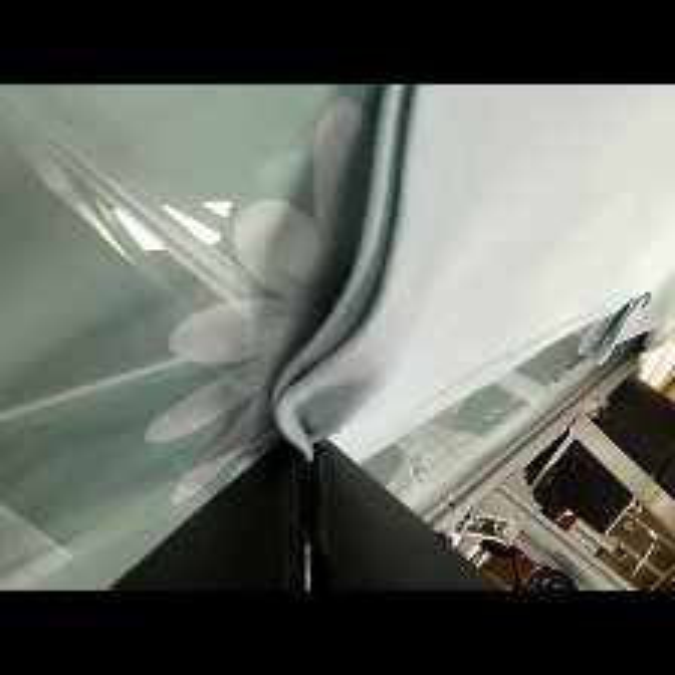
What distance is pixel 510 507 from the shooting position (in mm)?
479

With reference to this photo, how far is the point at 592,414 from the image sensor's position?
23.91 inches

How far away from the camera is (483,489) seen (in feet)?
1.510

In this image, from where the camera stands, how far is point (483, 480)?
464mm
